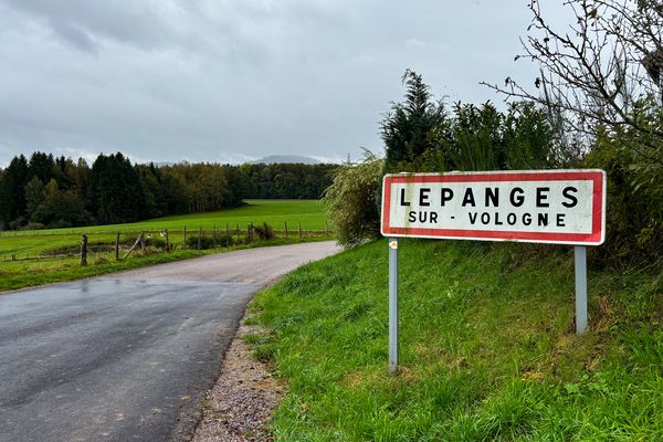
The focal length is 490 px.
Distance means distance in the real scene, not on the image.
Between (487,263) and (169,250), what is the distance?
86.4ft

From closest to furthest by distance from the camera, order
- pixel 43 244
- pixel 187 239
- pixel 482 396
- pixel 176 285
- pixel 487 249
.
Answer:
pixel 482 396 → pixel 487 249 → pixel 176 285 → pixel 187 239 → pixel 43 244

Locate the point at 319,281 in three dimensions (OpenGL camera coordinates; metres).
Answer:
(-0.26, -1.34, -10.96)

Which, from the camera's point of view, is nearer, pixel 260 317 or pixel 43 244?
pixel 260 317

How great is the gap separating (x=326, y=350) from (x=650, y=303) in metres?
3.44

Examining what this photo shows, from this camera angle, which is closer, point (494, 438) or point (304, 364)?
point (494, 438)

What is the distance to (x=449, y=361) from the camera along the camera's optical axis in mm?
4352

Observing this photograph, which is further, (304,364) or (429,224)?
(304,364)

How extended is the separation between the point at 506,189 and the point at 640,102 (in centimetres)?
112

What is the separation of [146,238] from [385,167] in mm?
20983

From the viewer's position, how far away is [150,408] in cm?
477

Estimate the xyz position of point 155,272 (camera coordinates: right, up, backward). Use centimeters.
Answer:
(-699, -204, -1950)

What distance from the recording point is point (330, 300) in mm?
8766

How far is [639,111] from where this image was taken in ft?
11.4

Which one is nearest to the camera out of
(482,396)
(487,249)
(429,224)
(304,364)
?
(482,396)

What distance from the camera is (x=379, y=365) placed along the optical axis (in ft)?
16.0

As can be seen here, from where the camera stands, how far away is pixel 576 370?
11.2ft

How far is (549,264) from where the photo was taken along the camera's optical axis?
17.6 ft

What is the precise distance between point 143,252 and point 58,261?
13.4 ft

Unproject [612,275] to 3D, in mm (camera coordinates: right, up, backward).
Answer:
(2545, -495, -4453)

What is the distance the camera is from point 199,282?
16.1 meters

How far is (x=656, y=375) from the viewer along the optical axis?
297cm

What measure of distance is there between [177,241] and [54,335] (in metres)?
29.8
